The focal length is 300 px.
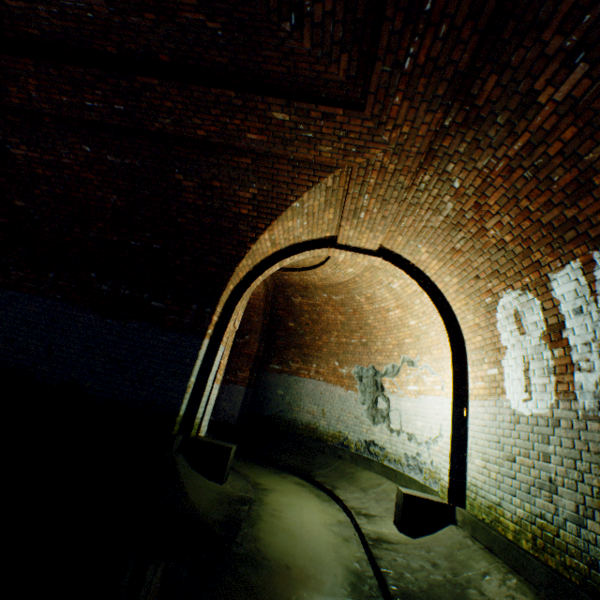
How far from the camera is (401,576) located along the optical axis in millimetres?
3273

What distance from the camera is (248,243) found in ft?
17.3

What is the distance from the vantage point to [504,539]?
344 centimetres

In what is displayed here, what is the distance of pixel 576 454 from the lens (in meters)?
2.90

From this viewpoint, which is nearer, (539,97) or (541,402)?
(539,97)

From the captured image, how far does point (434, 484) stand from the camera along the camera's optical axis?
5.45 metres

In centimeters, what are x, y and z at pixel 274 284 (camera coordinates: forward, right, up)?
(913, -78, 47)

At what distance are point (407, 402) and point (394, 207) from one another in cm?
459

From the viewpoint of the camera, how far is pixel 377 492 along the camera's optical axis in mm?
6125

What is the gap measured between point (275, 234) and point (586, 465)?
4.87 m

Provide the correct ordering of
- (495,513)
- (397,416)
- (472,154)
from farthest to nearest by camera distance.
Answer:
1. (397,416)
2. (495,513)
3. (472,154)

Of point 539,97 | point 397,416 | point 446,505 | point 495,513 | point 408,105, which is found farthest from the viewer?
point 397,416

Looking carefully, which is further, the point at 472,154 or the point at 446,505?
the point at 446,505

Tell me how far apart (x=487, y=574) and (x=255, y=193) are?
5.63 meters

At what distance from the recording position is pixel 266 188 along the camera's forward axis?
4.74 metres

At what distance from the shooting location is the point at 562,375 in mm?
3215

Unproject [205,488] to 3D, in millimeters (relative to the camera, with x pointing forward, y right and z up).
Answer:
(4281, -1345, -2696)

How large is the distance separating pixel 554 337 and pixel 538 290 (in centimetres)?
58

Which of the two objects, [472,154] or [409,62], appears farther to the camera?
[472,154]

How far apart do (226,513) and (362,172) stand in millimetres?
4798

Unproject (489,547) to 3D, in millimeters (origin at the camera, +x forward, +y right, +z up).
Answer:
(3645, 2306, -3001)

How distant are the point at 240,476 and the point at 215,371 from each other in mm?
1971

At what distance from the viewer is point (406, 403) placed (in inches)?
275
